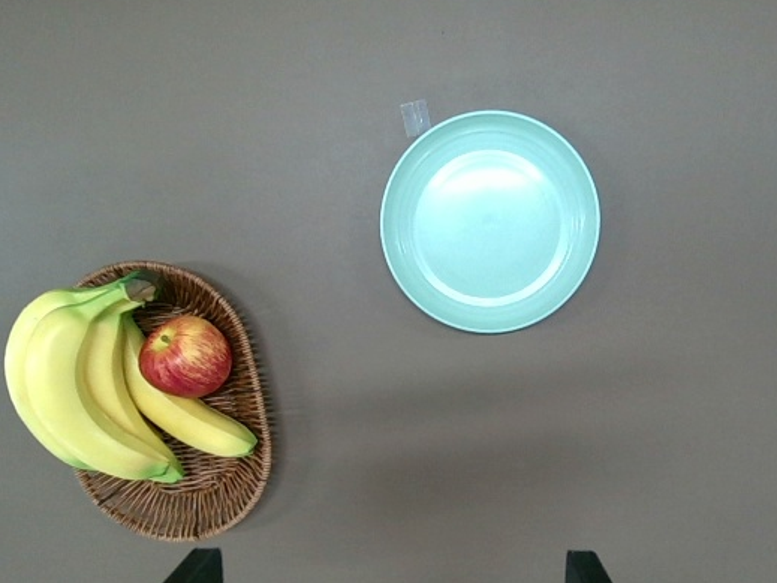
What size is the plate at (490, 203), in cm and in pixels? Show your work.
True span ≈ 19.6 cm
Edge pixels: (490, 111), (490, 331)
Span in the image = 331 - 111 = 220 px
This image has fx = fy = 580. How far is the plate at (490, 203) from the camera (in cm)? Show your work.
Depth = focal length * true span / span in the image = 580 * 19.6 / 220 = 51.7 cm
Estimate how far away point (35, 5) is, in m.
0.532
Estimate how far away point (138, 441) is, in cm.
51.3
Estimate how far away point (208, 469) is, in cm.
58.6
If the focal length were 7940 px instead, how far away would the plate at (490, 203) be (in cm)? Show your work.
Depth = focal length * true span / span in the image = 7940 * 19.6 / 220 = 707.4 cm
